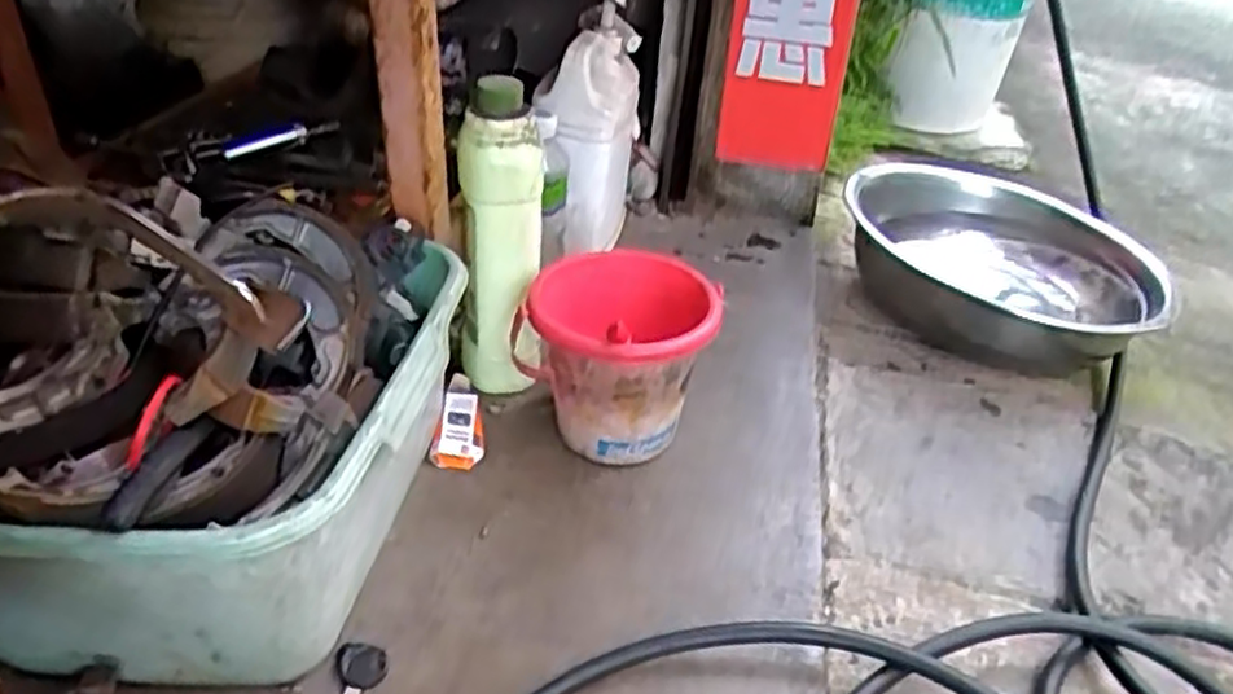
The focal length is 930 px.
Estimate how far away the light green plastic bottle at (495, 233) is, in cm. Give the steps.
Edge pixels: (501, 75), (501, 394)
Physical size ~ 25.9 cm
Size in pixels = 394 - 75 = 319 px
Distance from the camera = focal length * physical size / size in pixels = 930 * 25.9 / 319 = 75.5 cm
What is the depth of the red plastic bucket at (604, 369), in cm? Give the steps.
Edge pixels: (617, 248), (617, 465)
Physical size ~ 17.5 cm
Size in pixels = 465 - 248 = 217 px
Distance from the camera = focal length * physical size / size in pixels = 930 * 17.5 / 217 = 75.0 cm
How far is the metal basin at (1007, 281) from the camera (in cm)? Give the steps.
Edge pixels: (842, 200), (1174, 311)
Physical size ~ 38.5 cm
Size in pixels = sqrt((1174 - 842)**2 + (311 - 200)**2) = 350 px
Distance from the camera = focal length * physical size / size in pixels = 930 * 38.5 / 350 = 102.3 cm
